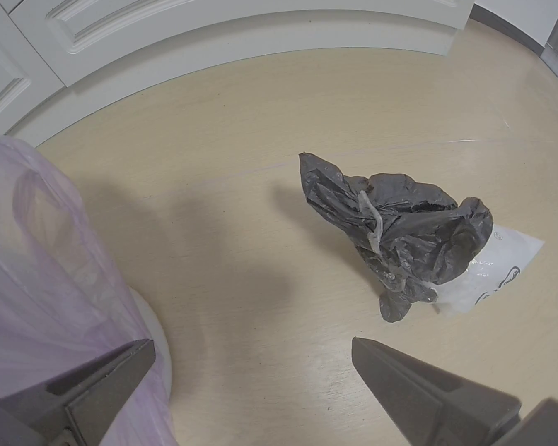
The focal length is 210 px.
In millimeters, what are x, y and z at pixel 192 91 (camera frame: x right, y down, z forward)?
(-137, -221, 307)

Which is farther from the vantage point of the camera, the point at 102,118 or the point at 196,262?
the point at 102,118

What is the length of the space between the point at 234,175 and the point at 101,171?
0.217m

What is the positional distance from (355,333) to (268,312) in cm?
8.3

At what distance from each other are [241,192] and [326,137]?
12.8 centimetres

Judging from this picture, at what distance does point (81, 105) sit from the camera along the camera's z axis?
28.4 centimetres

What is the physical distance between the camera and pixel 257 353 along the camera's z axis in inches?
6.83

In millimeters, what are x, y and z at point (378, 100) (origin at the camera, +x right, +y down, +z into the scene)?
(153, -183, 289)

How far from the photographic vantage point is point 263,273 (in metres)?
0.201

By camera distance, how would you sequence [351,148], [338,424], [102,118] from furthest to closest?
[102,118] → [351,148] → [338,424]

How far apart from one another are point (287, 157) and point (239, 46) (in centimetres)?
24.8

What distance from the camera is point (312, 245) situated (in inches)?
8.22

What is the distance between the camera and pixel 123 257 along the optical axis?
208mm

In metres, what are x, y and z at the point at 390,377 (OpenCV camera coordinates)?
(0.043, 0.055, 0.063)

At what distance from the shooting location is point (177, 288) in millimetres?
195

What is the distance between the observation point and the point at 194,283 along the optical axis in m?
0.197

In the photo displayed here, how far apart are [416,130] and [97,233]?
17.92 inches

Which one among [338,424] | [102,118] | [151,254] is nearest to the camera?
[338,424]

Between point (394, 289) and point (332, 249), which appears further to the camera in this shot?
point (332, 249)

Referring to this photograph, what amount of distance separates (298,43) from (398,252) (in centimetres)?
40.5

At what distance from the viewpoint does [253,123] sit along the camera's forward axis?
0.889ft

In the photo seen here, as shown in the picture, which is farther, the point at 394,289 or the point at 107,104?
the point at 107,104

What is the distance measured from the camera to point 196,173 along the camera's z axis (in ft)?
0.801
